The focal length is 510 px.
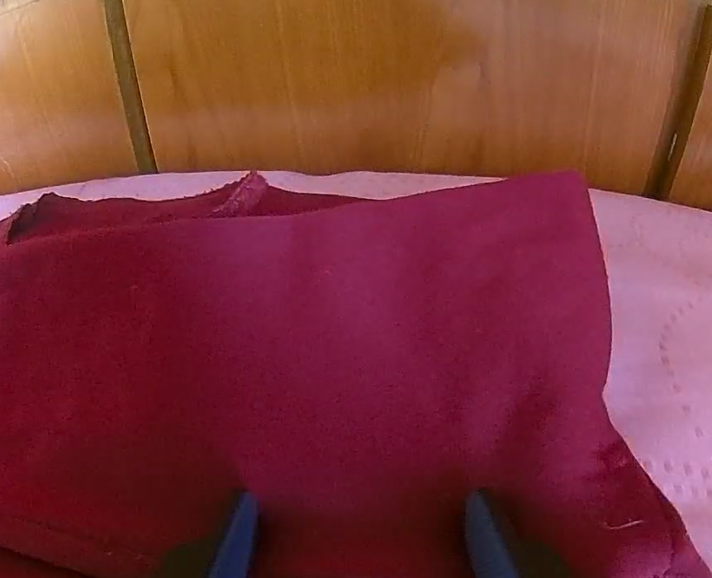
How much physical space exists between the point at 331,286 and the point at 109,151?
264 millimetres

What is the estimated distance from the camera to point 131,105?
314 millimetres

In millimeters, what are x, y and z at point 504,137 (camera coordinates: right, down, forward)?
(96, -103, 319)

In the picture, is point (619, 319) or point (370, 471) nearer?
point (370, 471)

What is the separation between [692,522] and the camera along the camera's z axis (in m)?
0.121

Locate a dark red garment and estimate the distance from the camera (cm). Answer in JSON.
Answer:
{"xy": [207, 357], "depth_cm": 14.9}

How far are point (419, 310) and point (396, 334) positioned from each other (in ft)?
0.038

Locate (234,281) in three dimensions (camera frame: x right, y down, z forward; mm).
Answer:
(-40, -3, 167)

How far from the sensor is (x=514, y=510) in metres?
0.117

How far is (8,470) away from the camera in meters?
0.122

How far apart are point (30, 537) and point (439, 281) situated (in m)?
0.148

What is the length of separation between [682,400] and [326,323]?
13.6cm

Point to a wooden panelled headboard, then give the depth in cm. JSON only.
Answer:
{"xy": [358, 58], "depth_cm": 29.4}

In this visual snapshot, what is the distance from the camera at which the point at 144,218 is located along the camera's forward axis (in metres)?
0.248

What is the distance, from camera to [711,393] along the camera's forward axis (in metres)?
0.163

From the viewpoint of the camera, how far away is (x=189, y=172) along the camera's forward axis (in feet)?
1.143

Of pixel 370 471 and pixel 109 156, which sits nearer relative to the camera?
pixel 370 471

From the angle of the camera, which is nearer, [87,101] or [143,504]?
[143,504]

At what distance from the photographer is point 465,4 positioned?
26.6cm
